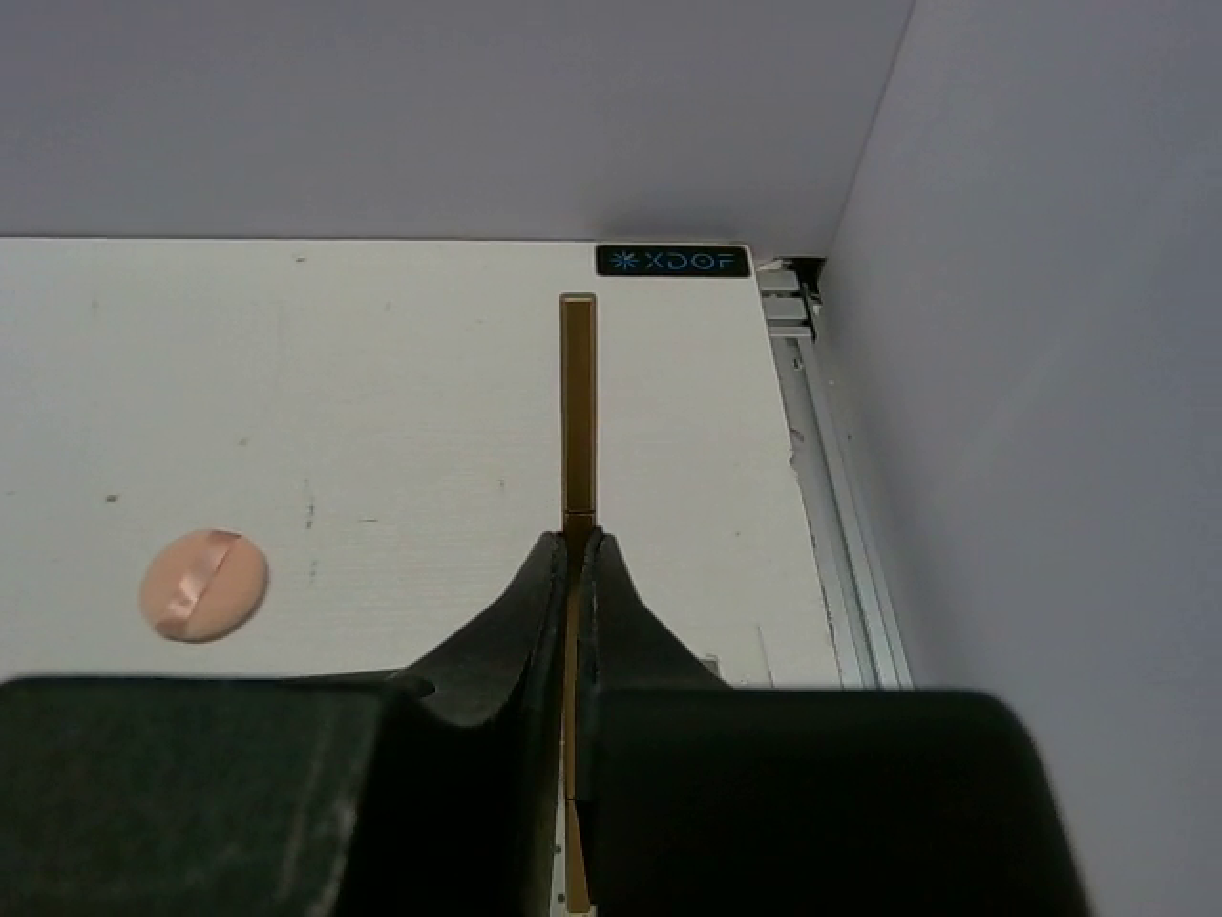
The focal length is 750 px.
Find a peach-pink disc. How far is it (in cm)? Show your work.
Location: (205, 583)
Endpoints: (142, 585), (266, 585)
Apparent span = 266 - 142 = 124 px
Real span ~ 6.2 cm
Distance = focal length * real span / apparent span = 750 * 6.2 / 124 = 37.5 cm
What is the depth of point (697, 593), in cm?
39.5
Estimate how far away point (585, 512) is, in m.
0.14
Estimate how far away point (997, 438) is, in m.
0.34
